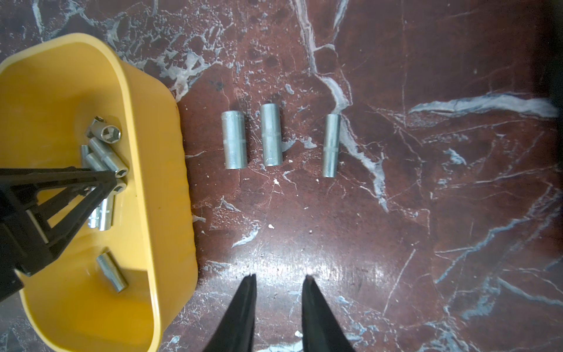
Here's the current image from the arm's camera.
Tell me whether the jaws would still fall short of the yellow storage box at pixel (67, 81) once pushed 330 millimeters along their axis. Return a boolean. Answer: False
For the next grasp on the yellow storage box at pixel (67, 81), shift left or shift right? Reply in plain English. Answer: From the hand's current position, the yellow storage box at pixel (67, 81) is to the left.
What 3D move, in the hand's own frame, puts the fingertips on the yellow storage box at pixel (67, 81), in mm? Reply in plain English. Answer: In the end effector's own frame, reaching the yellow storage box at pixel (67, 81) takes a move of 206 millimeters to the left, 77 millimeters up and 145 millimeters forward.
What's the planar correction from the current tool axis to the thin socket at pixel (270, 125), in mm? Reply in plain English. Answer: The in-plane displacement from the gripper axis to the thin socket at pixel (270, 125) amounts to 7 millimeters to the left and 48 millimeters up.
